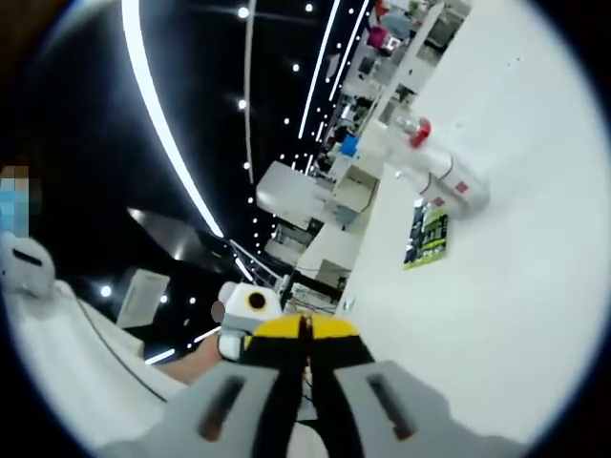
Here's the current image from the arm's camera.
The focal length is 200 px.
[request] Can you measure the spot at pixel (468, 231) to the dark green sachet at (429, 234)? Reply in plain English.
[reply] roughly 9 centimetres
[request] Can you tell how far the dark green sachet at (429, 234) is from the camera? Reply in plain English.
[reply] Approximately 30 centimetres.
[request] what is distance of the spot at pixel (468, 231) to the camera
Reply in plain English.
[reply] Roughly 21 centimetres from the viewpoint.
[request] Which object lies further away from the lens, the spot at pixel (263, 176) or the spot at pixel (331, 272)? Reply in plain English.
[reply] The spot at pixel (263, 176) is further away.
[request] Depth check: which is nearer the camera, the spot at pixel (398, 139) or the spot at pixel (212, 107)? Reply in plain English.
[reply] The spot at pixel (398, 139) is nearer.
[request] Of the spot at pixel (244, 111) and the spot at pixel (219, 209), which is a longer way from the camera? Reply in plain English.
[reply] The farther one is the spot at pixel (219, 209).
